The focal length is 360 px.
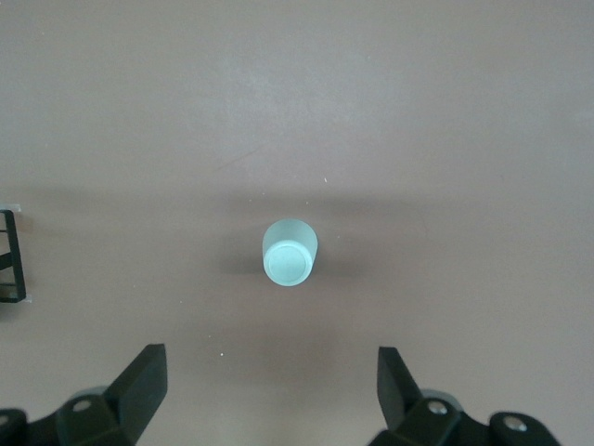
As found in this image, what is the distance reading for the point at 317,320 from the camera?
0.523 m

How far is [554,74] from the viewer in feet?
1.469

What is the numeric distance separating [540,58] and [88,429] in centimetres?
56.4

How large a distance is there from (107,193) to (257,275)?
23.2 centimetres

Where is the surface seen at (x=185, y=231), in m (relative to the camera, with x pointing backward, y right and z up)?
(-0.495, -0.157, -0.010)

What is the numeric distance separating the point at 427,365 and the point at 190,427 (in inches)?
15.04

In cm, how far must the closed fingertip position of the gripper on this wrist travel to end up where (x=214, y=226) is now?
35.0

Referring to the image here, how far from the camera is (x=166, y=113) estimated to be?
0.460 meters

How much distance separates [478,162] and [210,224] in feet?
1.210

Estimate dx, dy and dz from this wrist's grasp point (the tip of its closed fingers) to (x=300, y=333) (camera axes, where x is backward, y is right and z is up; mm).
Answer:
(-363, 12, -100)

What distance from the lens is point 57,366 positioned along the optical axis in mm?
541

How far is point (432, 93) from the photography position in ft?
1.488

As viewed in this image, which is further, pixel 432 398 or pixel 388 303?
pixel 388 303

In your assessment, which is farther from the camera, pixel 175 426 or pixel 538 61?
pixel 175 426

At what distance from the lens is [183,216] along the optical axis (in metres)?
0.490

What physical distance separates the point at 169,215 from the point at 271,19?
11.14 inches

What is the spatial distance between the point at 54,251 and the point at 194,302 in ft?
0.684

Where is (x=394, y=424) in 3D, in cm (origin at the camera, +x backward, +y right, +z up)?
(-12.3, 3.3, -6.9)

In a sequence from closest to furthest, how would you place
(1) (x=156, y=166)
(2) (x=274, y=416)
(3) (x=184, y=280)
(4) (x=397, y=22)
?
(4) (x=397, y=22) < (1) (x=156, y=166) < (3) (x=184, y=280) < (2) (x=274, y=416)

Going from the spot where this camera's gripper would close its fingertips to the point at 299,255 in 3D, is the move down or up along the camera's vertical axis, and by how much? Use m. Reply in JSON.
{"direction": "up", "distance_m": 0.024}

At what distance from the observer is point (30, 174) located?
478 millimetres

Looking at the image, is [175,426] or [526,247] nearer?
[526,247]

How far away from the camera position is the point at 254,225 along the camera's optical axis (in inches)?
19.39

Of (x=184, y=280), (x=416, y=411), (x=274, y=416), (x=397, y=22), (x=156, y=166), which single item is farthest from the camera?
(x=274, y=416)

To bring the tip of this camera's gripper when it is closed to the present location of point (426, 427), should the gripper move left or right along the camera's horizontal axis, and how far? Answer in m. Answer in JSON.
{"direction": "right", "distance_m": 0.045}

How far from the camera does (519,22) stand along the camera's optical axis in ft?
1.427

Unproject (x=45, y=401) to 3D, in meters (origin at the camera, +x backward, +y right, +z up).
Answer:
(-0.554, -0.396, -0.276)
